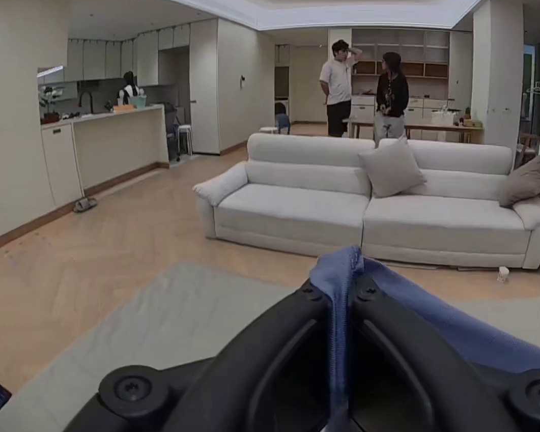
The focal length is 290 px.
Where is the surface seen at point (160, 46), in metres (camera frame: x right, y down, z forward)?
(-2.260, -3.011, 4.662)

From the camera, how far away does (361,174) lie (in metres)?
2.209

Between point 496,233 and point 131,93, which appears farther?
point 131,93

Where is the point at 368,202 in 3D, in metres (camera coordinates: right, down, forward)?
(0.739, -0.092, 2.107)

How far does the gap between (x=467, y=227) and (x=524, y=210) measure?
461 mm

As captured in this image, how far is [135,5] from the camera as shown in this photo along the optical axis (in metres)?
2.943

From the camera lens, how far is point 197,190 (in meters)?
2.275

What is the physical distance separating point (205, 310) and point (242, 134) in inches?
196.09

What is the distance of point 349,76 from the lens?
344.2 cm

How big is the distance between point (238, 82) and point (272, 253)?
4066 mm

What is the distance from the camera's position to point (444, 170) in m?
1.974

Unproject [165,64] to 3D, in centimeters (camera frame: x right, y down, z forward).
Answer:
(-217.9, -275.2, 494.2)

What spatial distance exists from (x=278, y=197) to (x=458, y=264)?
1422 millimetres

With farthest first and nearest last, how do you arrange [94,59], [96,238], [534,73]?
[94,59], [534,73], [96,238]

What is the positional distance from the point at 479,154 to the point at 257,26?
5.013m

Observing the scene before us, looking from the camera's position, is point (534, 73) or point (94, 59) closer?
point (534, 73)

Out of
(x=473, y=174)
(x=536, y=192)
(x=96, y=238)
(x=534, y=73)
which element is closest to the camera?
(x=536, y=192)

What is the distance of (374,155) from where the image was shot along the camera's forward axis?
208.4cm

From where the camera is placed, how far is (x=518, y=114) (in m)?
2.371

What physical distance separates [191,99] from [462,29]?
518.7 centimetres

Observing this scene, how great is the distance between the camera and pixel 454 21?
3.294 m

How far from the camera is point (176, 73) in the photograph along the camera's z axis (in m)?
5.235

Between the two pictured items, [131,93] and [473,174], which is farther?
[131,93]
